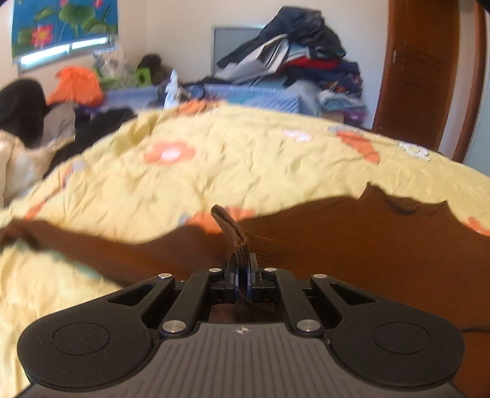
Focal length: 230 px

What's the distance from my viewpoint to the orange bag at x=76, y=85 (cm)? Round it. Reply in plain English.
The depth of the orange bag at x=76, y=85 is 86 cm.
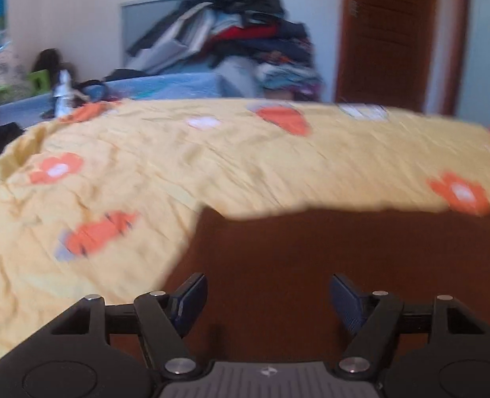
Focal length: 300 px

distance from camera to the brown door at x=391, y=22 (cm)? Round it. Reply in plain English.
The brown door at x=391, y=22 appears at a camera distance of 194 cm.
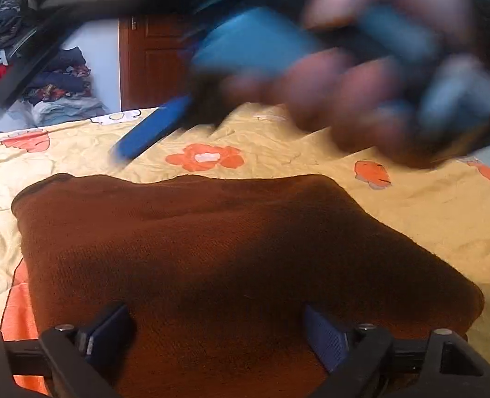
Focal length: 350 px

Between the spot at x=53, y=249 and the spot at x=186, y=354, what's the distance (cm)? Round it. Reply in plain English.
Going straight from the spot at x=53, y=249 to the spot at x=186, y=354 covers 11 cm.
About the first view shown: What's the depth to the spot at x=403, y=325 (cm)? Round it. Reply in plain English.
Looking through the camera, the spot at x=403, y=325 is about 5 cm away.
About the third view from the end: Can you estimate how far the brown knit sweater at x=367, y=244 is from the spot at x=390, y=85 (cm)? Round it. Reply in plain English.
The brown knit sweater at x=367, y=244 lies at a distance from the spot at x=390, y=85 of about 236 cm.
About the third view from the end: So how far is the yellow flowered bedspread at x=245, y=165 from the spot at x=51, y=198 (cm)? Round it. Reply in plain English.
As the crow flies, the yellow flowered bedspread at x=245, y=165 to the spot at x=51, y=198 is 32 cm.
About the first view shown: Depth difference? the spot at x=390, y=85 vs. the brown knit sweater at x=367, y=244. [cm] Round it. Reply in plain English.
The difference in camera distance, the spot at x=390, y=85 minus the brown knit sweater at x=367, y=244, is 149 cm.
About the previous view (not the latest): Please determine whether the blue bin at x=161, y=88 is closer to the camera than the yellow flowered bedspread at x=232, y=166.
No.
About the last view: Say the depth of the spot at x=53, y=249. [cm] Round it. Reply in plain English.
The range from the camera to the spot at x=53, y=249 is 17 cm.
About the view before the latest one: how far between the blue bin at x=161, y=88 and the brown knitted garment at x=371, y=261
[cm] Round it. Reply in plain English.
The blue bin at x=161, y=88 and the brown knitted garment at x=371, y=261 sit about 79 cm from each other.
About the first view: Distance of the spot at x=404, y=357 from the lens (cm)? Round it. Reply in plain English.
The depth at the spot at x=404, y=357 is 4 cm.
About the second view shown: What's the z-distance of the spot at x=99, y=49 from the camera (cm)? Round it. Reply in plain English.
The spot at x=99, y=49 lies at roughly 215 cm from the camera.
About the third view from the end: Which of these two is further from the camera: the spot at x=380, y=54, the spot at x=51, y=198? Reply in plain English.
Depth comparison of the spot at x=380, y=54 and the spot at x=51, y=198: the farther is the spot at x=380, y=54.
